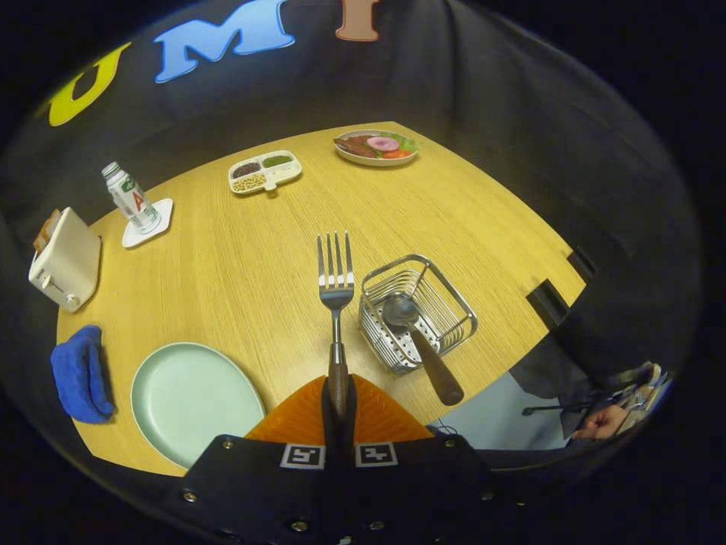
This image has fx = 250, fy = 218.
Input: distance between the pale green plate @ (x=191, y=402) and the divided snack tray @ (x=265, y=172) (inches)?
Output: 18.8 in
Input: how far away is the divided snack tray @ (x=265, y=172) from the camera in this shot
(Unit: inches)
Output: 17.4 in
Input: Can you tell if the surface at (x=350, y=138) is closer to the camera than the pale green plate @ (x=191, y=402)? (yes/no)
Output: no
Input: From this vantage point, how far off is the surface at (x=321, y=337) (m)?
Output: 0.275 m
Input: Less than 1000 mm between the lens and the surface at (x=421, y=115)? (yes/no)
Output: yes
